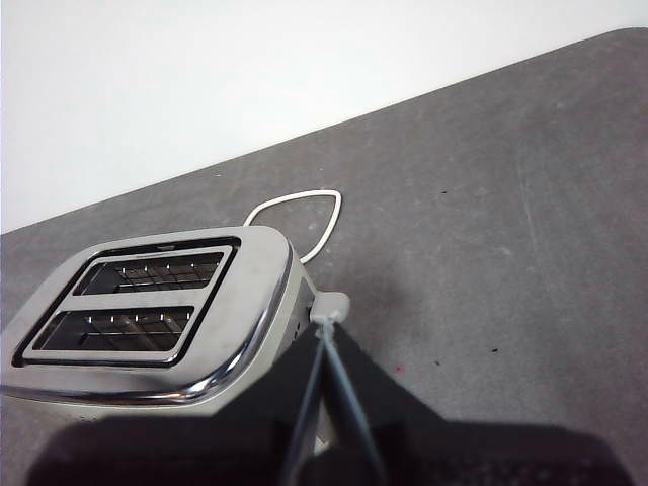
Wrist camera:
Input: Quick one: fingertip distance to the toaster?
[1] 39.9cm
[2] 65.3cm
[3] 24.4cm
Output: 3
